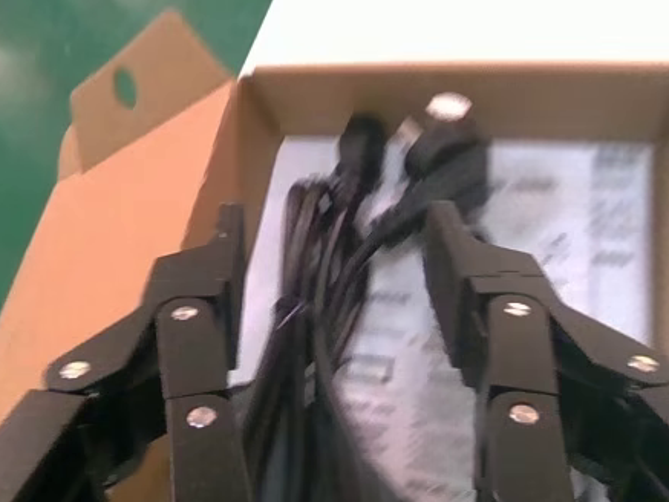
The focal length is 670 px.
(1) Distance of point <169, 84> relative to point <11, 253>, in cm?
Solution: 117.5 cm
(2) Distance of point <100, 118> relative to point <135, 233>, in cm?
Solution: 10.1 cm
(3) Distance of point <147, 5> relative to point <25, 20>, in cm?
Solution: 34.1 cm
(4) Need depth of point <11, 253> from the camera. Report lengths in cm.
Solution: 133.6 cm
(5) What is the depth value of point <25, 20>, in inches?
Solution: 64.1 in
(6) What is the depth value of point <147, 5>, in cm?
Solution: 157.0 cm
